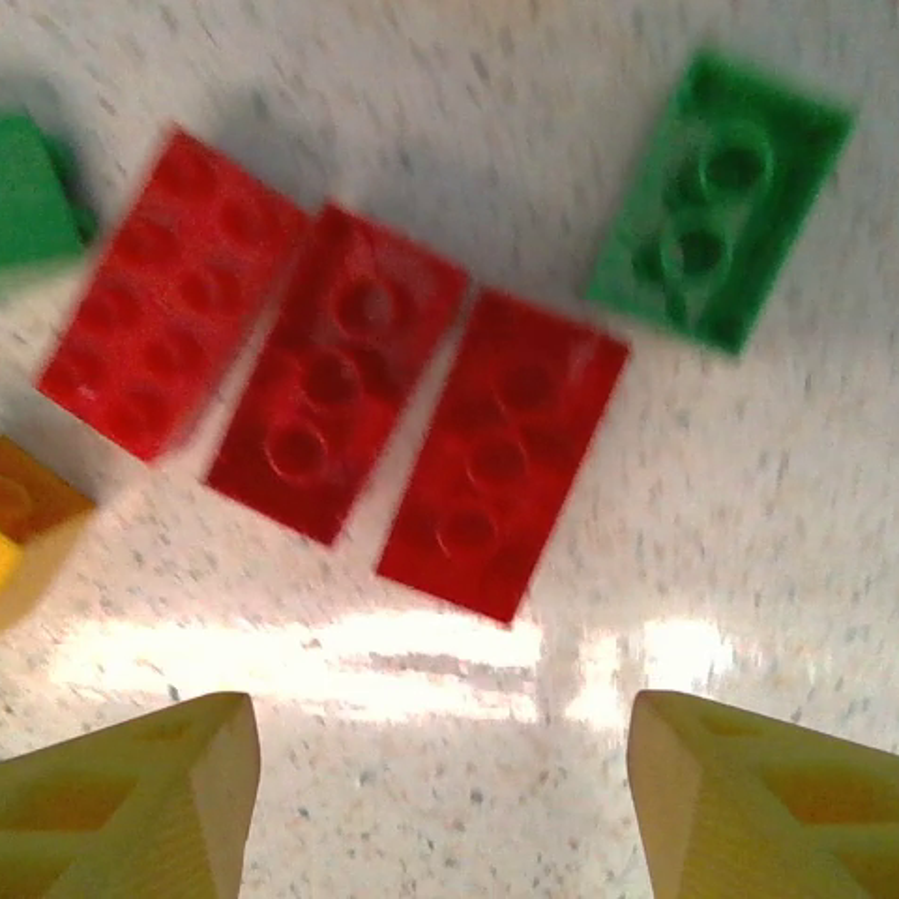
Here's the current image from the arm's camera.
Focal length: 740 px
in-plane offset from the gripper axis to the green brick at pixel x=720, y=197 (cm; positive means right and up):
[5.3, 5.5]
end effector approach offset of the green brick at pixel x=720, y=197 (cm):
7.7
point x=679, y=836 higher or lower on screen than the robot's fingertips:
lower
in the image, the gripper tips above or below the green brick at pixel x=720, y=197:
below
